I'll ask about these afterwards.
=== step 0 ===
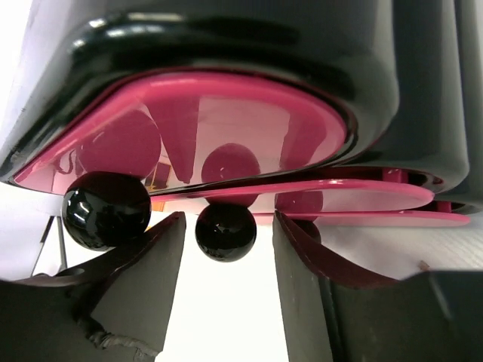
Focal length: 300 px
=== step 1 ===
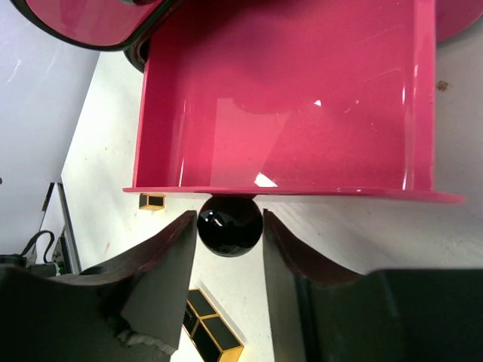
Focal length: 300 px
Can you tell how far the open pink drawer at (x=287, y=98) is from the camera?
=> Somewhere near 15.2cm.
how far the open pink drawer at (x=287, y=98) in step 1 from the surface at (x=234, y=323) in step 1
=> Looks like 18.9cm.
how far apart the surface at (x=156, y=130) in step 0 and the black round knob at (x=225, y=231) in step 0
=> 8.2cm or so.
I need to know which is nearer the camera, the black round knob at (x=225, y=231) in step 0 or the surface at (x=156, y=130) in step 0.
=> It looks like the surface at (x=156, y=130) in step 0 is nearer.
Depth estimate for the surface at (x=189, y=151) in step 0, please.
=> Looks like 7.5cm.
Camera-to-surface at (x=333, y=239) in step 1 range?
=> I'd say 19.6cm.
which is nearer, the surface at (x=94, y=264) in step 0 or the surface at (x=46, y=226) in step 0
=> The surface at (x=94, y=264) in step 0 is in front.
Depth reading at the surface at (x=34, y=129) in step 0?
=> It's roughly 7.2cm from the lens.
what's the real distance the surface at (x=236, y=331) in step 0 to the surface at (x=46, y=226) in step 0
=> Roughly 79.5cm.
